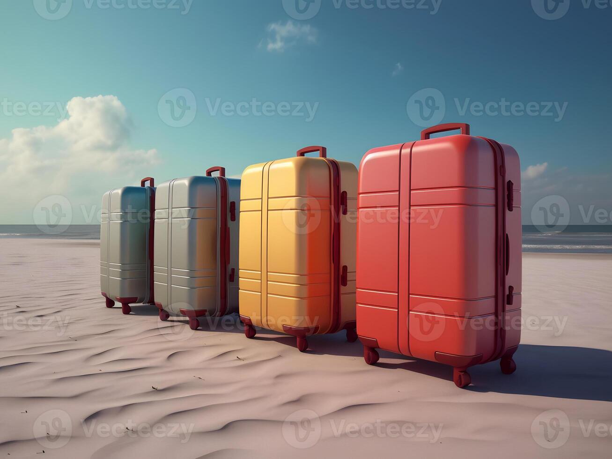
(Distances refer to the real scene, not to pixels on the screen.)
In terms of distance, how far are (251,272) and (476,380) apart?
2.55 meters

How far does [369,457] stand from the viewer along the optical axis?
2390 mm

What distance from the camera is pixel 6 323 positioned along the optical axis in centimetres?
535

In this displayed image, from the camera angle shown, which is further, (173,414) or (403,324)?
(403,324)

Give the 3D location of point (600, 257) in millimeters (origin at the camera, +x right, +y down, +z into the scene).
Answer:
(13298, 1292, 19875)

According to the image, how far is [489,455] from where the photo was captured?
8.04 feet

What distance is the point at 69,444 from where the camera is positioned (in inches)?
94.2

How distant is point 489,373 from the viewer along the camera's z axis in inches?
155

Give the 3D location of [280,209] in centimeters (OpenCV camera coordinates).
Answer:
(-29, -22, 453)

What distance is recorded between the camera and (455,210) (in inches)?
133

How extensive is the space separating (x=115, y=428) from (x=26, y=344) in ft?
8.74

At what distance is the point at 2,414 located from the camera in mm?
2747

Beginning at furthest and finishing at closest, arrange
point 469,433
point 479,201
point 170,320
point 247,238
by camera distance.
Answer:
1. point 170,320
2. point 247,238
3. point 479,201
4. point 469,433

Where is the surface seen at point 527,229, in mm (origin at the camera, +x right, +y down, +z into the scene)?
(29443, 47, 57934)

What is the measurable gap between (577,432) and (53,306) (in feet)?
23.3

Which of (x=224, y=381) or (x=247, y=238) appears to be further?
(x=247, y=238)

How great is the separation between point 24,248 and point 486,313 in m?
26.6

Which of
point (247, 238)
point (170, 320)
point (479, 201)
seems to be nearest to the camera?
point (479, 201)

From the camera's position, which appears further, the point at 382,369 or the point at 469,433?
the point at 382,369

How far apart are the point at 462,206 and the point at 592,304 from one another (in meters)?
5.63

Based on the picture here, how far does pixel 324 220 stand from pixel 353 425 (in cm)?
220

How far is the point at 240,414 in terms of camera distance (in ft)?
9.43

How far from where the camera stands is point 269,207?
4.64 meters
